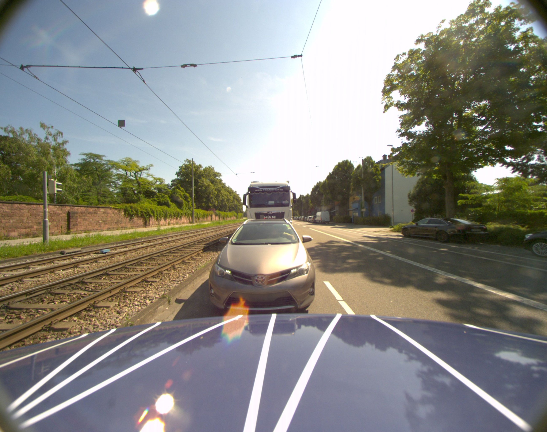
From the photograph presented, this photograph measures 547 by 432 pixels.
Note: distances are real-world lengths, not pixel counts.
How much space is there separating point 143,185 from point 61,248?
128ft

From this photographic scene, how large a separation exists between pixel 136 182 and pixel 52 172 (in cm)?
1553

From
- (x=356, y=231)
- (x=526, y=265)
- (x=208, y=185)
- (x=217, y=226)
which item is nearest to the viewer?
(x=526, y=265)

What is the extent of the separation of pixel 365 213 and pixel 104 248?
35.9m

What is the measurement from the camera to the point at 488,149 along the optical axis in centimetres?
1242

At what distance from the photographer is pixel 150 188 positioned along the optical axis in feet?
127

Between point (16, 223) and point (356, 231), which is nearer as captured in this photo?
point (16, 223)

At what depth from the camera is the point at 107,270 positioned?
20.4ft

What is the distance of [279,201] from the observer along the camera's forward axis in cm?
1221

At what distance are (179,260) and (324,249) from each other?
248 inches

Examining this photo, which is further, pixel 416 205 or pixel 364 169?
pixel 364 169

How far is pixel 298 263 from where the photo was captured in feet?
10.5

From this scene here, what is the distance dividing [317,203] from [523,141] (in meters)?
50.6

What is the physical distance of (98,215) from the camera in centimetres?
1570

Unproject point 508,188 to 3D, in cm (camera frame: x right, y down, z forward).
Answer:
(1619, -207, 1329)

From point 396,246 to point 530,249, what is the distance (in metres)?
4.38

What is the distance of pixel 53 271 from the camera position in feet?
20.4

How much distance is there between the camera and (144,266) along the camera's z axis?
21.5ft

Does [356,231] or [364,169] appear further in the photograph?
[364,169]

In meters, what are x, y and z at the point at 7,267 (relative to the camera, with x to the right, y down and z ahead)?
(-8.53, 1.58, 6.13)

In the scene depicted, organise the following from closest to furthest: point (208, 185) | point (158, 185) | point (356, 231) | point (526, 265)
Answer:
point (526, 265)
point (356, 231)
point (158, 185)
point (208, 185)

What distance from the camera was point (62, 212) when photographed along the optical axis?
1306 centimetres

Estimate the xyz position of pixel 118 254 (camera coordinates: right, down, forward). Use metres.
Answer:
(-7.11, 1.66, 8.76)
